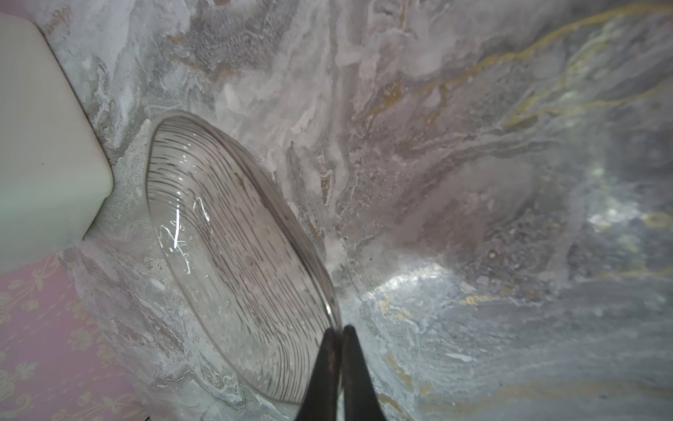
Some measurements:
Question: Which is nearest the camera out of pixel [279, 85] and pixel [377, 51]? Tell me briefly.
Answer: Looks like pixel [377, 51].

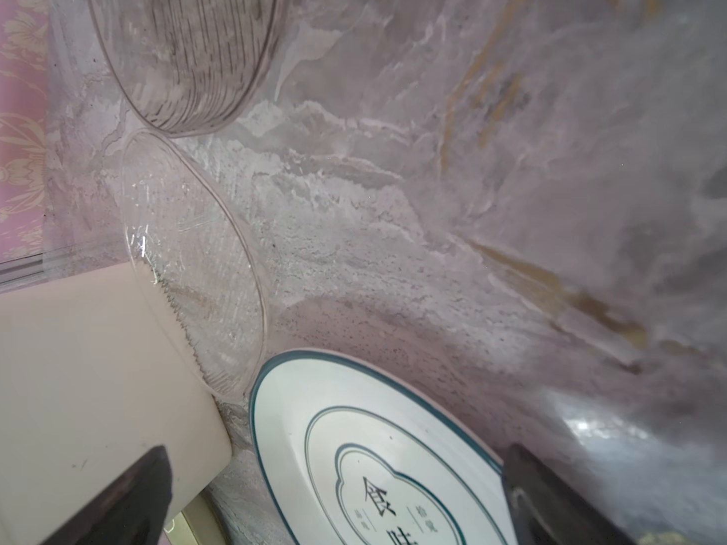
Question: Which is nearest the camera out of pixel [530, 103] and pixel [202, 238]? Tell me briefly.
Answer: Looks like pixel [530, 103].

